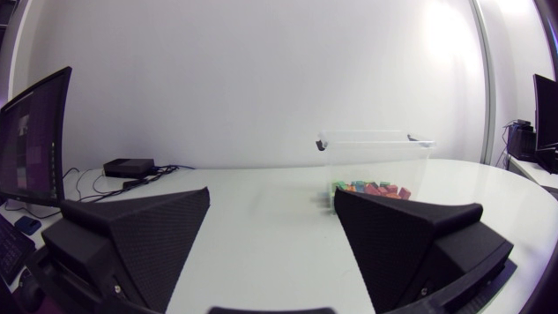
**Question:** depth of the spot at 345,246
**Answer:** About 13.2 in from the camera.

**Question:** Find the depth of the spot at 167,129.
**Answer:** It's about 30.2 in away.

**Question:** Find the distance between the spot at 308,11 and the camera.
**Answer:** Depth: 26.1 in.

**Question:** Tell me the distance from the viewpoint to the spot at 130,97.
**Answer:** The camera is 28.2 in from the spot at 130,97.

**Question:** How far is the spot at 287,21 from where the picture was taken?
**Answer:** About 26.5 in.

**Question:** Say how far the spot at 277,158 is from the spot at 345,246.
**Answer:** About 20.7 in apart.

